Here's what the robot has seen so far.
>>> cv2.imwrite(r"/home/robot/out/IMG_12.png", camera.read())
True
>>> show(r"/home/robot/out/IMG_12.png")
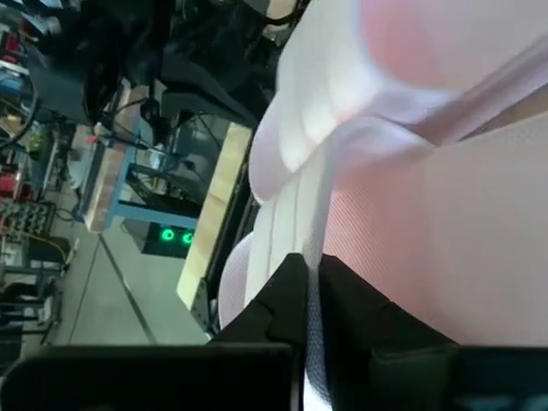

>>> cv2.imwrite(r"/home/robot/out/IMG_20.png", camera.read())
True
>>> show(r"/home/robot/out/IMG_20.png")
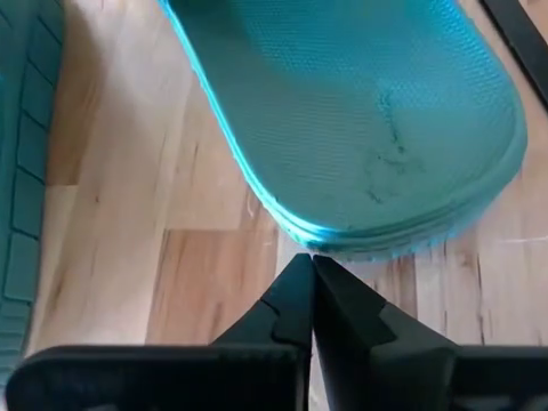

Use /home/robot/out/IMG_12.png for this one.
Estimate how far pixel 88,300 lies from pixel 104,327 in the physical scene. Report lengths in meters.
About 0.74 m, straight-line.
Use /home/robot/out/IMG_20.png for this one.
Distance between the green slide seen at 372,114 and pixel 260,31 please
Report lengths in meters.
About 0.06 m.
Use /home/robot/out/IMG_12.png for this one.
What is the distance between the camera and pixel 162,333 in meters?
Around 2.67 m.
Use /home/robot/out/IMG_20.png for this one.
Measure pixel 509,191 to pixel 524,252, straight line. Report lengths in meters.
Best guess: 0.02 m.
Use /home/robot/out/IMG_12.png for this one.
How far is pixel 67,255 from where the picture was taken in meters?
That's 5.32 m.
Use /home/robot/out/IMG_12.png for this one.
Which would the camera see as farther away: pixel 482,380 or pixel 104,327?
Pixel 104,327 sits farther back.
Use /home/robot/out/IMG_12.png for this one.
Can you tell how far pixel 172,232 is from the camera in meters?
About 1.87 m from the camera.
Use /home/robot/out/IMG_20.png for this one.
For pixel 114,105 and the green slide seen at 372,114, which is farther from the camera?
Pixel 114,105 is the more distant one.
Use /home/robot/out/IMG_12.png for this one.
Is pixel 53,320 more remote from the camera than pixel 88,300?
Yes
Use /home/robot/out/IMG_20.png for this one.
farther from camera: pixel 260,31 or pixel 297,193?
The more distant is pixel 260,31.
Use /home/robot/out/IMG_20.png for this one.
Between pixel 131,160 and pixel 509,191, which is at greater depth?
Pixel 131,160 is more distant.
